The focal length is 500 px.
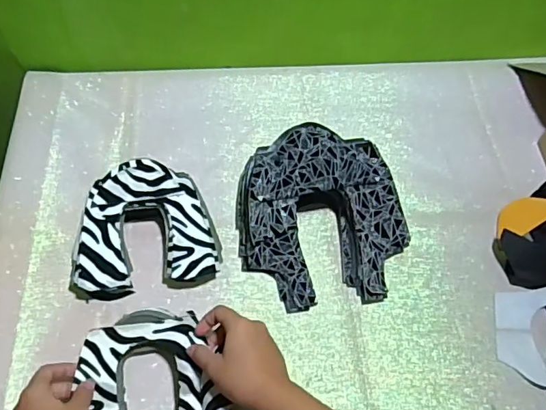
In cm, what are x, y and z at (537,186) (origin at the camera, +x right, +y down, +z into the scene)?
(36.2, -2.5, 69.2)

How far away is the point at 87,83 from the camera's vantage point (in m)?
0.74

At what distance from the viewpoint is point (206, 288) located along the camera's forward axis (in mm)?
601

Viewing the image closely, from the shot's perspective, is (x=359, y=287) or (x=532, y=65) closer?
(x=359, y=287)

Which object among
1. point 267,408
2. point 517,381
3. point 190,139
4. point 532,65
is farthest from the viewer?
point 532,65

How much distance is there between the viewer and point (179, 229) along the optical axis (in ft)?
1.92

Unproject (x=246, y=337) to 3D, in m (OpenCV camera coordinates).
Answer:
(-0.026, 0.125, 0.474)

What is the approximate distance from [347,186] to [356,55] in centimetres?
27.1

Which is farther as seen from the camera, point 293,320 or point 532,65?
point 532,65

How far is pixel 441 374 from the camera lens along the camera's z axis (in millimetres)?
565

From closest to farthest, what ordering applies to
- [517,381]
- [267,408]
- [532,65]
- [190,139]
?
[267,408], [517,381], [190,139], [532,65]

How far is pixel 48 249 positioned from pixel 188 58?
1.147ft

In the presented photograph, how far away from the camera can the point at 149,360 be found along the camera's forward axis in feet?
1.82

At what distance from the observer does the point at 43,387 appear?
1.490 feet

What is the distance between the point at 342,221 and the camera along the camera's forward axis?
637 millimetres

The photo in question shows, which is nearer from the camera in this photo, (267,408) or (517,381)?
(267,408)

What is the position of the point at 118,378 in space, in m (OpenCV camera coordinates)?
(-0.160, 0.180, 0.515)

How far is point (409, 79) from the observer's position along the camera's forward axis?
0.77m

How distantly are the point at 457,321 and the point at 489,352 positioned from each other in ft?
0.15

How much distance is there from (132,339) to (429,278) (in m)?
0.36

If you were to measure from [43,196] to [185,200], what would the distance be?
0.648 ft

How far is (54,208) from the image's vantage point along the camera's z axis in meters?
0.64

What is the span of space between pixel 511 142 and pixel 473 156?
2.47 inches
